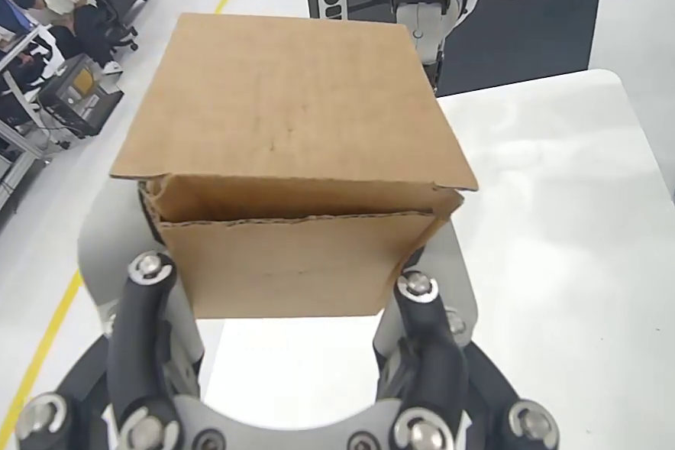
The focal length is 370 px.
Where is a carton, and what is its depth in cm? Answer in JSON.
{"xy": [291, 114], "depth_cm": 9.4}
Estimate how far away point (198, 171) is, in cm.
8.1
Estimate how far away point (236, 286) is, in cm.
11.6
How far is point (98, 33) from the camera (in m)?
3.507
